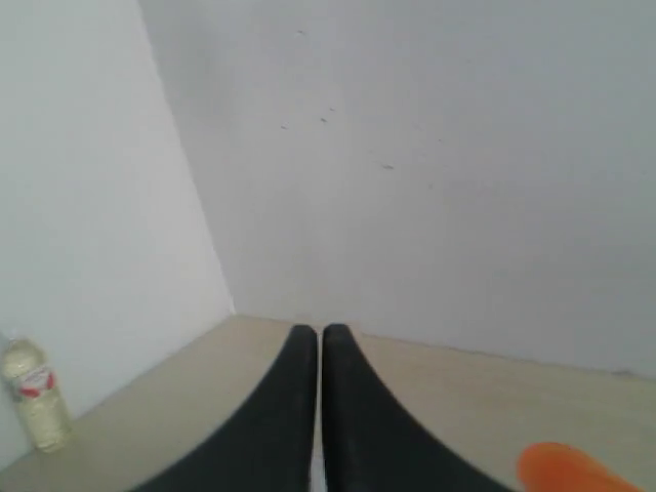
Report the depth value at the spot at pixel x=369, y=419.
7.6 cm

Is the spot at pixel x=350, y=273 in excess of 200 cm from the lens?
no

how much deeper in the frame is the spot at pixel x=478, y=239 than the spot at pixel x=458, y=466
62.2 cm

I'd like the distance from the camera to the spot at pixel x=410, y=366.
80.4 cm

Tell me the distance between the camera and the spot at pixel x=252, y=150.
89.1 cm

How far off is the spot at pixel x=237, y=139 from whoever took this picture?
90.5 cm

